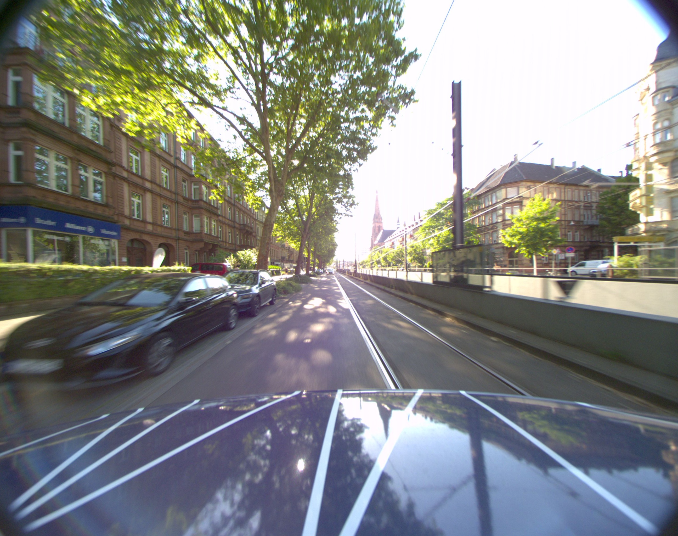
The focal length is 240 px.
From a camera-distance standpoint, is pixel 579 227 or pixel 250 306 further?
pixel 579 227

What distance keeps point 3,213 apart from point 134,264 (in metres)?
9.20

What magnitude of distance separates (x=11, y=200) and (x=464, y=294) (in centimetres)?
2022

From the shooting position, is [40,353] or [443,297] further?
[443,297]

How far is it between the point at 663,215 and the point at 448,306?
30.5 m

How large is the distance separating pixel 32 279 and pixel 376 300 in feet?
41.6

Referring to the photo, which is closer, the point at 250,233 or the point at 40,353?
the point at 40,353

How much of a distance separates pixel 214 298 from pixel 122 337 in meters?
2.40

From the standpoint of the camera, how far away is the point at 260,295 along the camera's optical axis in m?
8.19

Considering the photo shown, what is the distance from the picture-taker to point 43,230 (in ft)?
38.7

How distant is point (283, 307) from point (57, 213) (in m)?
13.4

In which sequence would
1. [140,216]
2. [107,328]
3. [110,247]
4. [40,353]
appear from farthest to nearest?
[140,216], [110,247], [107,328], [40,353]

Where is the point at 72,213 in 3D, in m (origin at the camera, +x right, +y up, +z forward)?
(-14.79, 3.12, 13.13)

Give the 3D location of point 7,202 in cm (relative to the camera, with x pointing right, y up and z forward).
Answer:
(-1596, 327, 1143)

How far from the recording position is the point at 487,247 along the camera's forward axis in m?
46.3

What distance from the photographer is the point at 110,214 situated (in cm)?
1566

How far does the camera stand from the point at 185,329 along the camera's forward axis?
4130mm

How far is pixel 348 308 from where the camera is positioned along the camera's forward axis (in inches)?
401

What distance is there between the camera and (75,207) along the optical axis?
44.4ft

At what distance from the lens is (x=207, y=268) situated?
2390 centimetres

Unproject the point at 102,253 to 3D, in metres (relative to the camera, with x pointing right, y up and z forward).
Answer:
(-17.80, 1.31, 17.85)

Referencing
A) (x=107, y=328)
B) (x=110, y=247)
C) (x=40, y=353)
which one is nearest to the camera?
(x=40, y=353)

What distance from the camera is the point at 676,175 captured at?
21.2m
